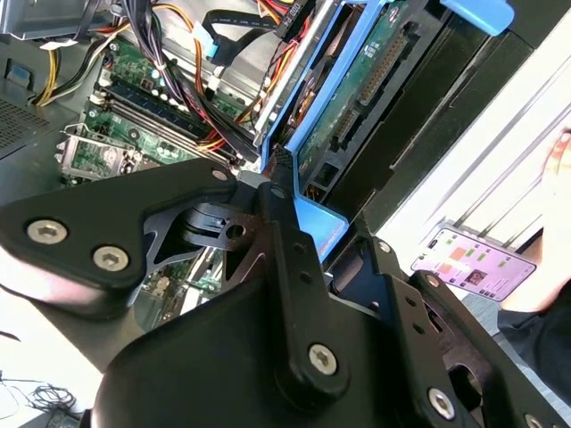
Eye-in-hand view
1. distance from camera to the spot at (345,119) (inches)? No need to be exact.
That's 5 in.
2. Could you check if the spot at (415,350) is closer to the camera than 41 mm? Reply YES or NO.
NO
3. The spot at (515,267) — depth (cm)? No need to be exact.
The camera is 47 cm from the spot at (515,267).
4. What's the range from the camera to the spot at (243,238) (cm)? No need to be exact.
Maybe 11 cm.
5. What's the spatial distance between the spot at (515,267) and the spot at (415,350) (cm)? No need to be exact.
Close to 49 cm.
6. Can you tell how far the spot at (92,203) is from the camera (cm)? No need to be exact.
About 8 cm from the camera.
